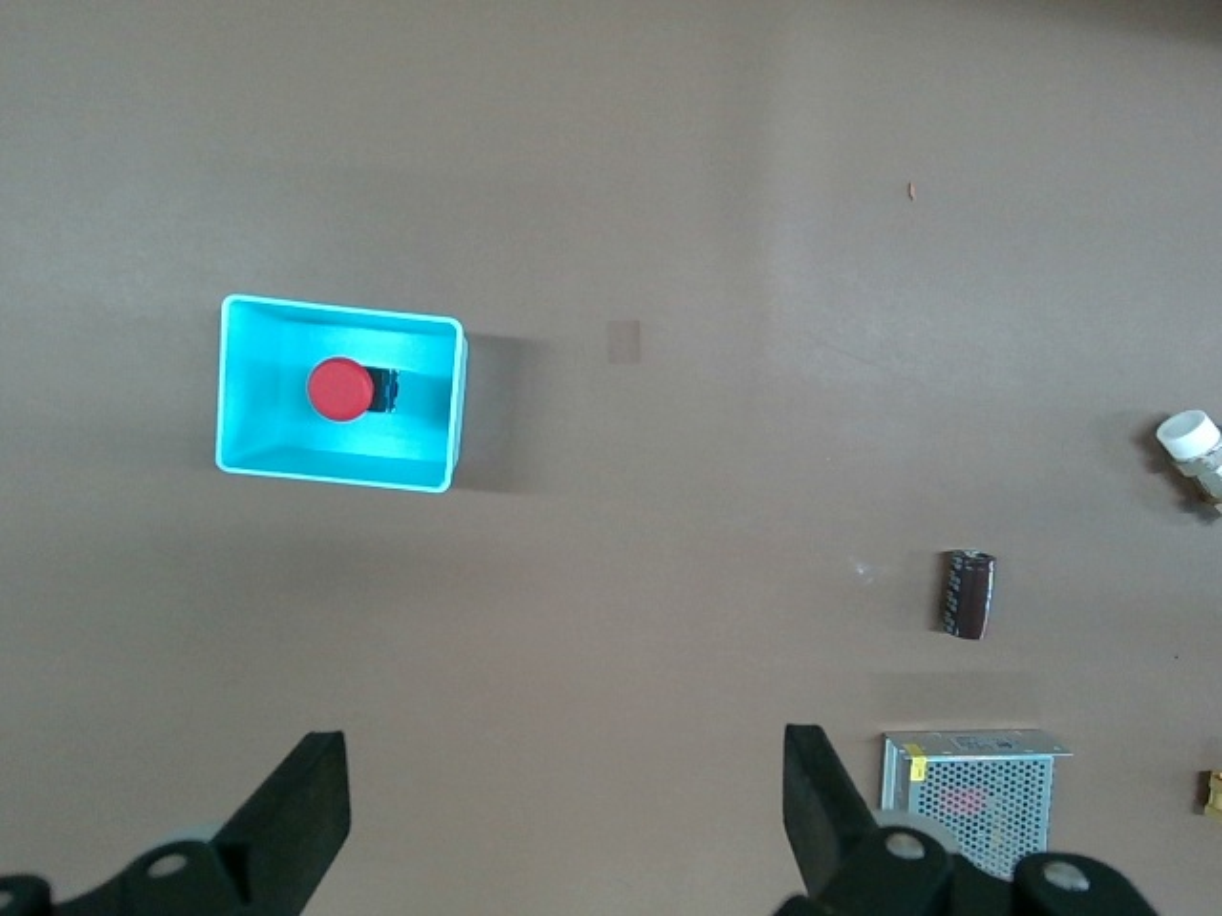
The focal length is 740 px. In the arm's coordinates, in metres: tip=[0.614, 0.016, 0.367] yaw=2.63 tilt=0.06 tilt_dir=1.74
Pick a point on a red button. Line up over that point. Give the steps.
Red button: at (338, 388)
Going straight down, the gripper lands at: (582, 481)
Error right in the picture ~ -0.145 m
Error up in the picture ~ 0.072 m
Picture right, in the arm's axes = (cos(yaw), sin(yaw)) = (cos(2.63), sin(2.63)) = (-0.872, 0.490)
Picture up, in the arm's axes = (-sin(yaw), cos(yaw)) = (-0.490, -0.872)
Move = error right * picture right + error up * picture up = -0.145 * (-0.872, 0.490) + 0.072 * (-0.490, -0.872) = (0.091, -0.134) m
Target = tip + move = (0.614, 0.016) + (0.091, -0.134) = (0.705, -0.118) m
Length of the move = sqrt(0.091**2 + (-0.134)**2) = 0.162 m
Lined up before moving (within 0.02 m)? 0.162 >= 0.02, so no
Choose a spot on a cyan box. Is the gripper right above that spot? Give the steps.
Cyan box: at (344, 313)
Going straight down, the gripper lands at: (582, 481)
Error right in the picture ~ -0.147 m
Error up in the picture ~ 0.118 m
Picture right, in the arm's axes = (cos(yaw), sin(yaw)) = (cos(2.63), sin(2.63)) = (-0.872, 0.490)
Picture up, in the arm's axes = (-sin(yaw), cos(yaw)) = (-0.490, -0.872)
Move = error right * picture right + error up * picture up = -0.147 * (-0.872, 0.490) + 0.118 * (-0.490, -0.872) = (0.070, -0.175) m
Target = tip + move = (0.614, 0.016) + (0.070, -0.175) = (0.684, -0.159) m
Length of the move = sqrt(0.070**2 + (-0.175)**2) = 0.188 m
Lined up (within 0.02 m)? 0.188 >= 0.02, so no
